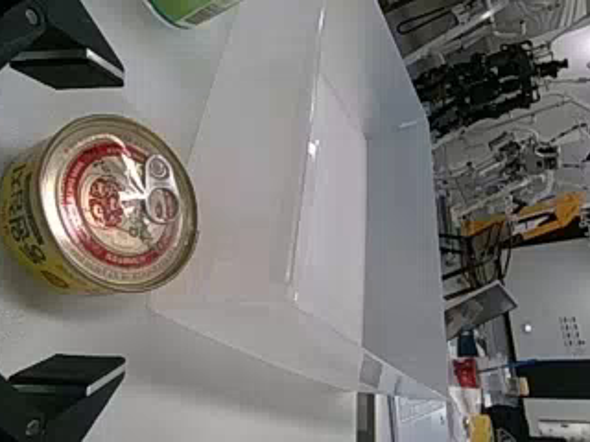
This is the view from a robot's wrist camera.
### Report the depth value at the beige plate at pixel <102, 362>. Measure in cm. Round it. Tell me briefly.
The camera can't see the beige plate from here.

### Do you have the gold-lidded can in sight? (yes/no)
yes

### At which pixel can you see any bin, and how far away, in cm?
<257, 166>, 20 cm

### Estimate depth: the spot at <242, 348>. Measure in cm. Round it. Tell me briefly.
25 cm, roughly.

